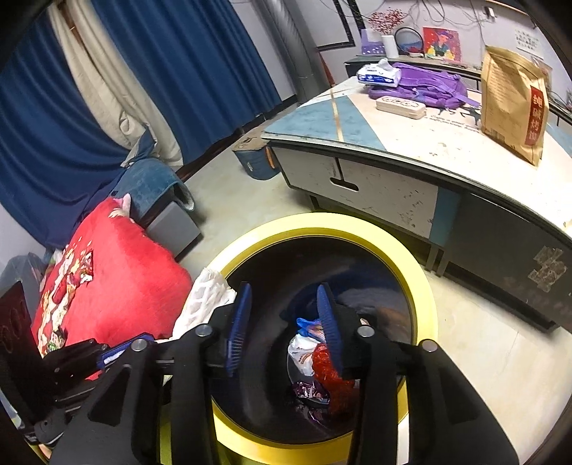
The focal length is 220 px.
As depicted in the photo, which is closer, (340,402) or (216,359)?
(216,359)

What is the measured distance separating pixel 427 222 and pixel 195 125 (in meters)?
1.868

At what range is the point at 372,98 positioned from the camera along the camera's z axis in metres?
0.630

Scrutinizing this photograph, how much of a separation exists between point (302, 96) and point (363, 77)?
1.549m

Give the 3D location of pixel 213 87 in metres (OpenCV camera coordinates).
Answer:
(-0.624, -1.293, 1.539)

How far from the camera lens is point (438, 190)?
378 millimetres

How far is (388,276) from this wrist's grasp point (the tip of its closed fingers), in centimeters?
13.2

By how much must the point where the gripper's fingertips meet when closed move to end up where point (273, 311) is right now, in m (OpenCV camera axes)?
(-0.019, 0.094, 0.230)

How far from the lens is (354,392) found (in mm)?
243

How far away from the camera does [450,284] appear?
0.546 m

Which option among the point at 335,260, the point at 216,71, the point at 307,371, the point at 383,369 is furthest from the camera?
the point at 216,71

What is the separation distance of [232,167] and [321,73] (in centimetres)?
133.4

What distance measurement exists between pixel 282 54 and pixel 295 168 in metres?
1.725

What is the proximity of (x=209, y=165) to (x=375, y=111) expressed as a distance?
1.631m

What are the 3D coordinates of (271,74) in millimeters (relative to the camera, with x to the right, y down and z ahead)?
(-125, -1628, 1799)

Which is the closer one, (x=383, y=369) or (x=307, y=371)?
(x=383, y=369)

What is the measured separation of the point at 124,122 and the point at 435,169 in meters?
1.841

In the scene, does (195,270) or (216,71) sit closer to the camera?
(195,270)

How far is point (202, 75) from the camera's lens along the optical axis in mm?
1430

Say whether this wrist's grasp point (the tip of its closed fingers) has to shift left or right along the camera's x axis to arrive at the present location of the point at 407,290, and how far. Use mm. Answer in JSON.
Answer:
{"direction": "right", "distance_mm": 110}

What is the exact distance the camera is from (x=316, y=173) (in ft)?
2.289

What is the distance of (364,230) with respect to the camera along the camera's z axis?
22.0 centimetres

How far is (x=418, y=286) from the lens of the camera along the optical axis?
0.161 m

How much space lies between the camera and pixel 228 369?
0.213 feet

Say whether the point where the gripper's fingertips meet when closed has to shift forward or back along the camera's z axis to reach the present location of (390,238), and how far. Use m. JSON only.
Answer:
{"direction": "forward", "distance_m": 0.069}

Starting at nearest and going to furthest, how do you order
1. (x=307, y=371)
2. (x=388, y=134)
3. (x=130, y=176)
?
(x=307, y=371)
(x=388, y=134)
(x=130, y=176)

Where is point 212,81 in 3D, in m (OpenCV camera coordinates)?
(-0.627, -1.335, 1.495)
